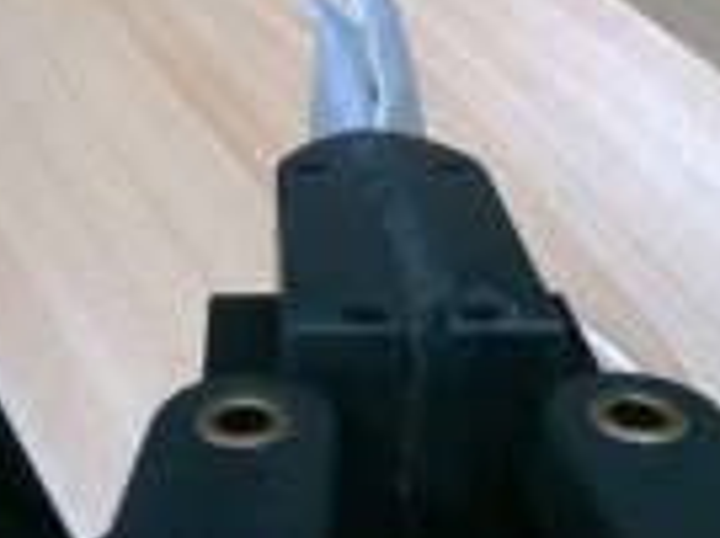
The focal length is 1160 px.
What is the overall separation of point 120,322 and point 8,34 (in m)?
0.115

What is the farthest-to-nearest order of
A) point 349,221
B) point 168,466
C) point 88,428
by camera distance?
point 88,428
point 349,221
point 168,466

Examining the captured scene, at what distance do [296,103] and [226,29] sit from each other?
0.037 metres

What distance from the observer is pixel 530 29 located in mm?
306

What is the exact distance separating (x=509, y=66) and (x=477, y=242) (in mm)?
214

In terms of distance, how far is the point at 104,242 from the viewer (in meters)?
0.296

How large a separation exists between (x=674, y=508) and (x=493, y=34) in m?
0.254

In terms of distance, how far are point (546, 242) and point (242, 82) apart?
0.097m

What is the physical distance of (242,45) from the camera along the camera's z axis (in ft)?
1.055

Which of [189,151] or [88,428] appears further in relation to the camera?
[189,151]

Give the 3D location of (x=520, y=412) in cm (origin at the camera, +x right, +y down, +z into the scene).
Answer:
(1.1, 1.0, 8.3)

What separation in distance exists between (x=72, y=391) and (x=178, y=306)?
0.105ft

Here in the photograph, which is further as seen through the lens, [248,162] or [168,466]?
[248,162]

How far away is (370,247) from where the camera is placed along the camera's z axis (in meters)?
0.094

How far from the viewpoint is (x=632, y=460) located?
70 millimetres

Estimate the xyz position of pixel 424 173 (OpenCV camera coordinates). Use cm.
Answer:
(0.6, -1.0, 11.9)

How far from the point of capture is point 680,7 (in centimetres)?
30.1

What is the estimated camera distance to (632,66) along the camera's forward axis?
0.294 m

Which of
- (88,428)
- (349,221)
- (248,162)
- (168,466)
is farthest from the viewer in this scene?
(248,162)

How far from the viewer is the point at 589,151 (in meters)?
0.283

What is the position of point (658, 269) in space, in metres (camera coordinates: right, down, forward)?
(0.066, -0.001, 0.265)

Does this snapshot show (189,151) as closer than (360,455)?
No

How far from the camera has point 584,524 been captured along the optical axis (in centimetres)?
6.8
